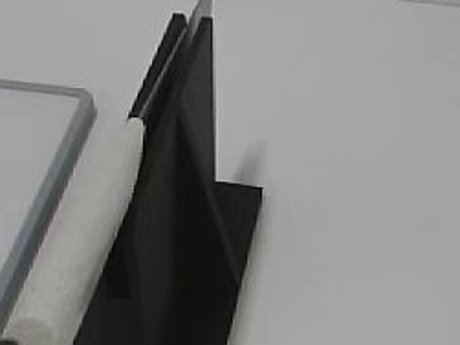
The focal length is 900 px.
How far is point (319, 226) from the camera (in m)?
0.520
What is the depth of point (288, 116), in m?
0.592
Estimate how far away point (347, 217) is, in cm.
52.6
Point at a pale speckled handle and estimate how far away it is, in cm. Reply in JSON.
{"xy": [81, 232], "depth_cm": 30.7}
